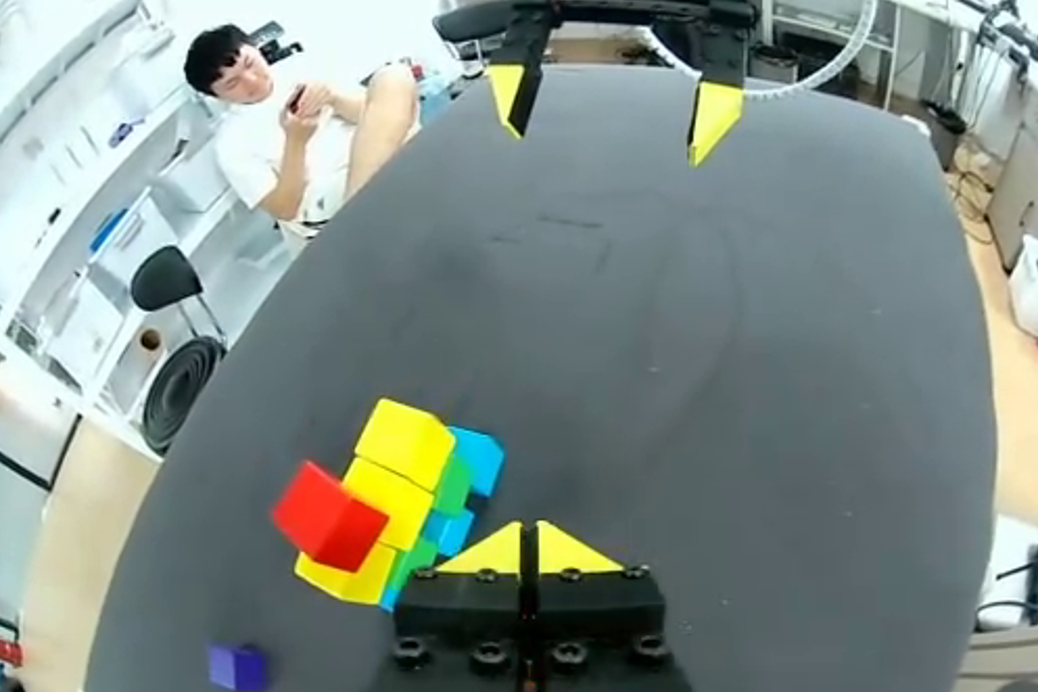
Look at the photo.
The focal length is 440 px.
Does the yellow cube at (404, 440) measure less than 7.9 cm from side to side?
yep
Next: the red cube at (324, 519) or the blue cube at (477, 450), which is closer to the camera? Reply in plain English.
That's the red cube.
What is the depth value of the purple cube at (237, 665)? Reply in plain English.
Around 19.4 cm.
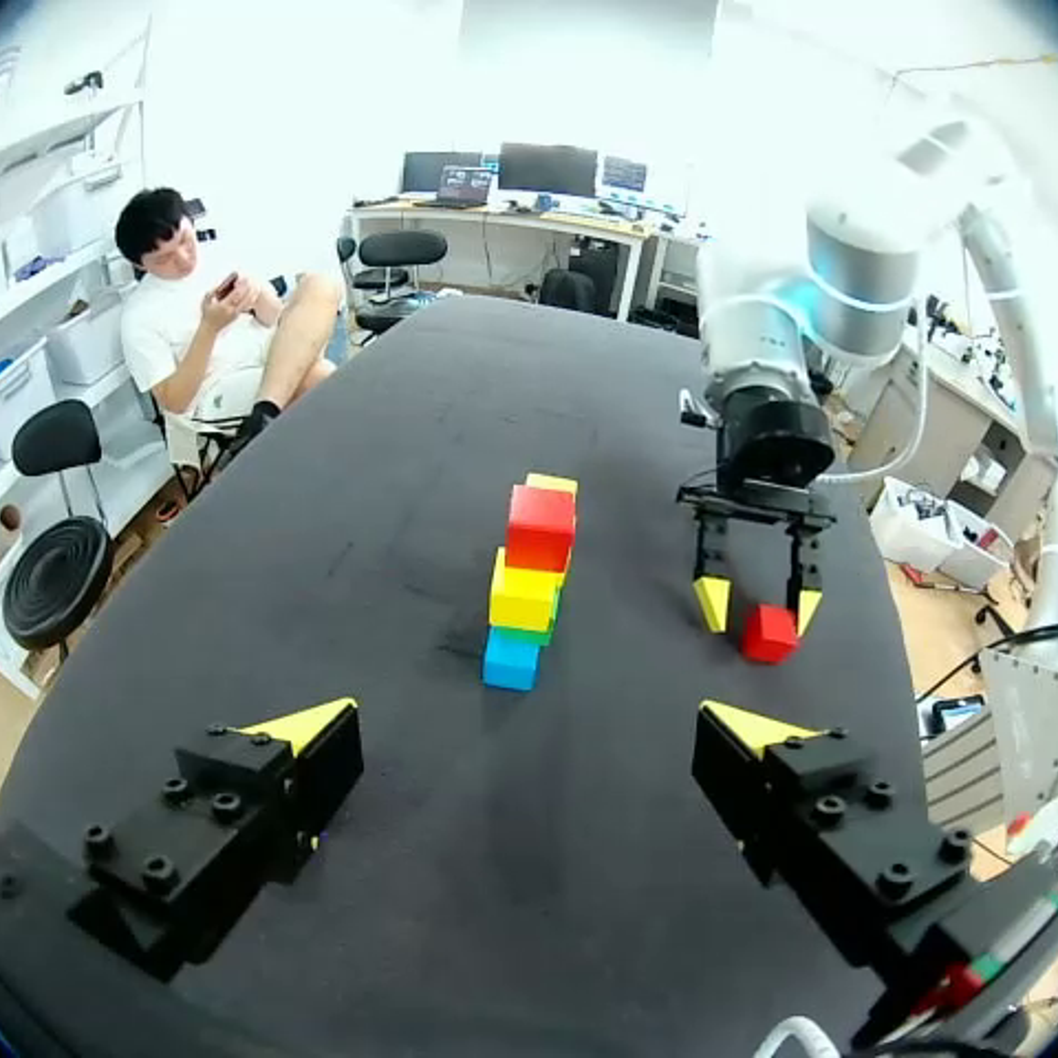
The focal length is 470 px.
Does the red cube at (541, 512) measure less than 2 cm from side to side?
nope
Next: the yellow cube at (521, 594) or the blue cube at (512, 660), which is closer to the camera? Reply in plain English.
That's the yellow cube.
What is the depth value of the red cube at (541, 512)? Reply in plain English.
Around 21.7 cm.
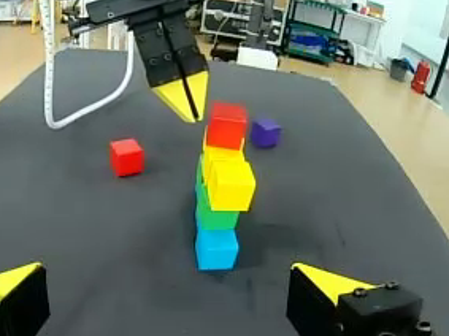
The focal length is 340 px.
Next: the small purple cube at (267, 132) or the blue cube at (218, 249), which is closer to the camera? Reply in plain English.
That's the blue cube.
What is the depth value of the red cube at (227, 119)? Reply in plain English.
Around 27.3 cm.
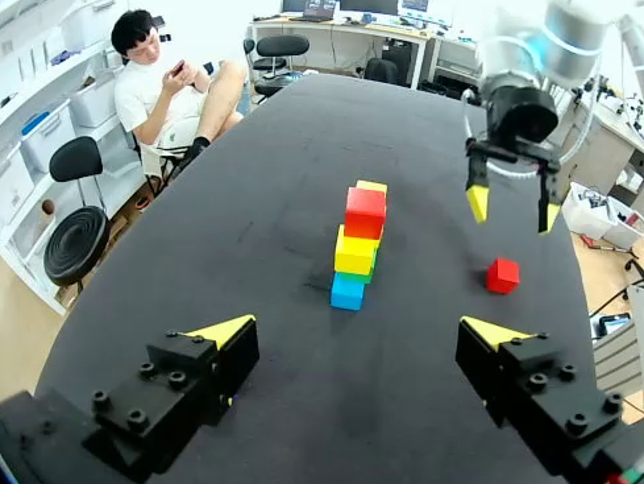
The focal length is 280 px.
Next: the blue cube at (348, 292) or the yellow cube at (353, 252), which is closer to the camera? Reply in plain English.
That's the yellow cube.
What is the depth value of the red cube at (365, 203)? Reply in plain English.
Around 21.7 cm.
